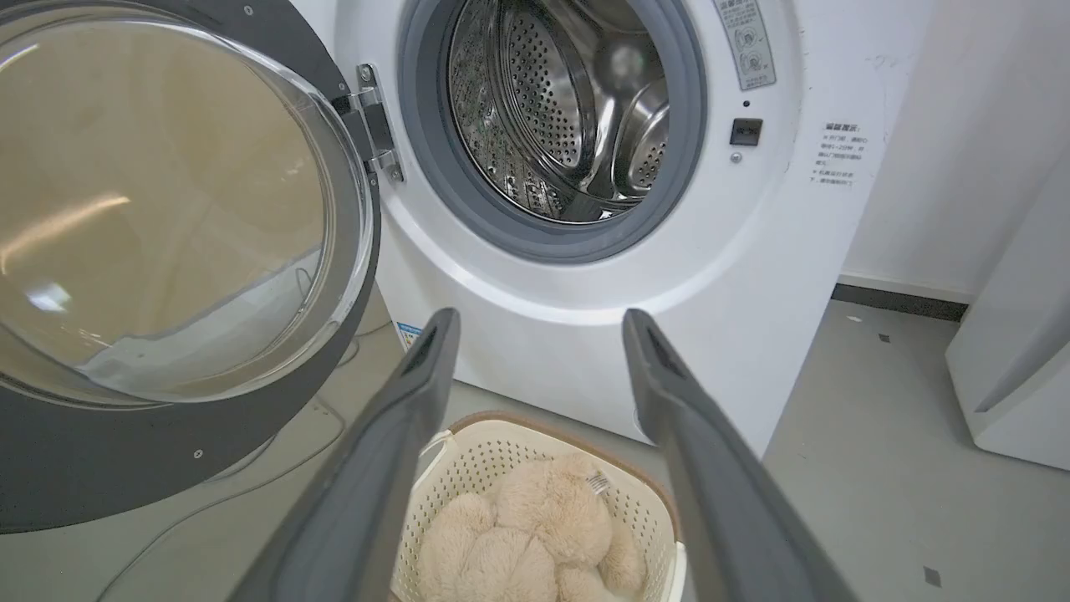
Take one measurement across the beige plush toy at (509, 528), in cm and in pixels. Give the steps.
Actual size: about 23.7 cm
Endpoints: (428, 528), (628, 528)
Apparent size = 628 - 428 = 200 px
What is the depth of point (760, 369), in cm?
44.9
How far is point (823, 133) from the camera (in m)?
0.301
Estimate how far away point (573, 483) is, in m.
0.480
